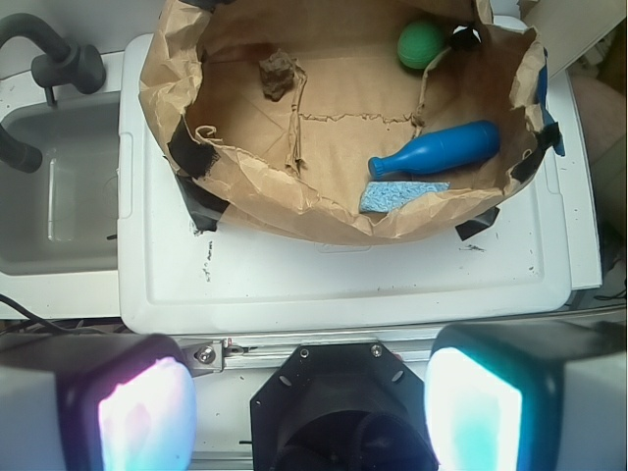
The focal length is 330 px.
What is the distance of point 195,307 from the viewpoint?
0.283m

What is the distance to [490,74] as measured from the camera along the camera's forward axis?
0.853ft

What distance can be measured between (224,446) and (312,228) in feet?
0.732

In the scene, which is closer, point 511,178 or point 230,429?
point 511,178

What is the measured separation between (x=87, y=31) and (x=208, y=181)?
265mm

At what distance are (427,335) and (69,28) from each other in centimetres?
44.5

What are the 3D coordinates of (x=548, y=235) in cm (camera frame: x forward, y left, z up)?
(28.0, -22.7, 0.4)

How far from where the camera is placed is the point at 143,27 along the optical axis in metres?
0.305

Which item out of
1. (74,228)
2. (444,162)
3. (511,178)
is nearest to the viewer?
(511,178)

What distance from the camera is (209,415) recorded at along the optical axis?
0.278 m

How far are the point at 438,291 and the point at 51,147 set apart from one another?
466 millimetres

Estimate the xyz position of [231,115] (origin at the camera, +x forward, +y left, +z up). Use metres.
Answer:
(0.295, 0.062, 0.115)

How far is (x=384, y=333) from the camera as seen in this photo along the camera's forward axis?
275mm

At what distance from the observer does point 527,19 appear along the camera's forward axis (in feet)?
0.929

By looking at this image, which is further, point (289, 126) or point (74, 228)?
point (74, 228)

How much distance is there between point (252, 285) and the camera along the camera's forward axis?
28.3 cm

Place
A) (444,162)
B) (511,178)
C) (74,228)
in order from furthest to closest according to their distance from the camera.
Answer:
(74,228), (444,162), (511,178)

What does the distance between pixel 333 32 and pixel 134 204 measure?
0.788 feet

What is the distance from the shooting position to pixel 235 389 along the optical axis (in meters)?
0.279

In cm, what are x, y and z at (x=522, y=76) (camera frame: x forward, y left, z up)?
(17.4, -12.9, 9.5)

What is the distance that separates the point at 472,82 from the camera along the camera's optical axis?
27.9 cm

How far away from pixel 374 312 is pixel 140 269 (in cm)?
21.1

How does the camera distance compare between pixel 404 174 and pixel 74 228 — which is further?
pixel 74 228
